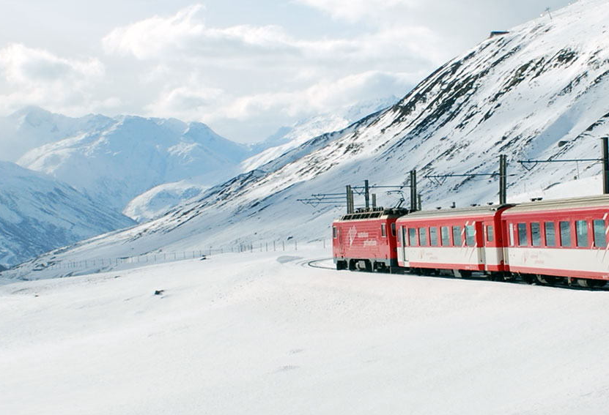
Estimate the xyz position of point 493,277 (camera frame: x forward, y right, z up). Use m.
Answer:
(36.10, 7.63, -2.81)

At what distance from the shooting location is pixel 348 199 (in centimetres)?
6817

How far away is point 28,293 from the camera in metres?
82.7

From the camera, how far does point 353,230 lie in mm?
50992

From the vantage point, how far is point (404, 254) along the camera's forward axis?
1716 inches

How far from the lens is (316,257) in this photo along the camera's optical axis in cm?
7743

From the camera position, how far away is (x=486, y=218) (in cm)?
3449

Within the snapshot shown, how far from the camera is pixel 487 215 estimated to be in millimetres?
34548

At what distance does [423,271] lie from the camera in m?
43.4

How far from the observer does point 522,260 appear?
3244 centimetres
